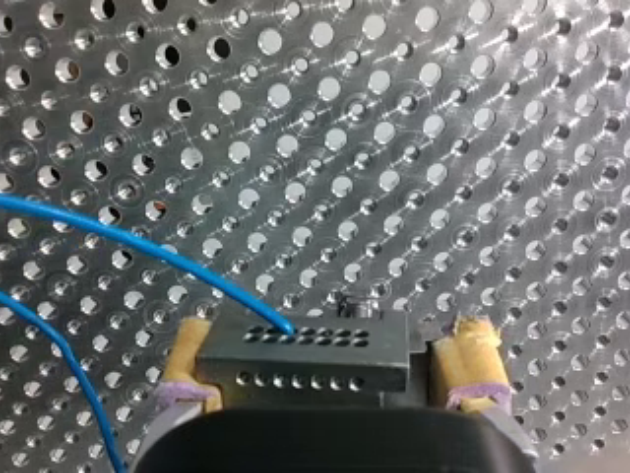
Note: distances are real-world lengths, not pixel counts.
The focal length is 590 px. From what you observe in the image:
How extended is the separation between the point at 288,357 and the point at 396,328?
2.4 cm

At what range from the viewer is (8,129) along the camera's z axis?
0.24m

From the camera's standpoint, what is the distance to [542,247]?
0.27 metres

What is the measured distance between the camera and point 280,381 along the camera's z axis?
110 millimetres

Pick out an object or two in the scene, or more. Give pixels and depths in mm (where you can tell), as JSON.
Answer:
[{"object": "blue cable", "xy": [87, 221]}, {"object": "worktop", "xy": [550, 148], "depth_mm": 252}, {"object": "connector", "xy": [304, 359], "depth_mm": 108}]

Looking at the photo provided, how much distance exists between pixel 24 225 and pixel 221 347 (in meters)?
0.18

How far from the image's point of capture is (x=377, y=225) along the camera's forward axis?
0.26 m

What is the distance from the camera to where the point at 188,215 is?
0.26 meters

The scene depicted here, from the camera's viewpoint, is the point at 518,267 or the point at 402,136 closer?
the point at 402,136

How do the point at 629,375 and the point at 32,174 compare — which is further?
the point at 629,375

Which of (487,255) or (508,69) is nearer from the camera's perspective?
(508,69)

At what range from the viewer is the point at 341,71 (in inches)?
9.45

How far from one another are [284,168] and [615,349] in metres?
0.18

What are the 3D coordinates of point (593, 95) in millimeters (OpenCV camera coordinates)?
(115, -58, 244)

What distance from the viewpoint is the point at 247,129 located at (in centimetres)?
24.8

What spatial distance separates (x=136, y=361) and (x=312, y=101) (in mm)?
144

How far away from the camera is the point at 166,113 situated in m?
0.25

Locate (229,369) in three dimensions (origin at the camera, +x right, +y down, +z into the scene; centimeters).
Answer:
(-1.6, 2.5, 11.0)
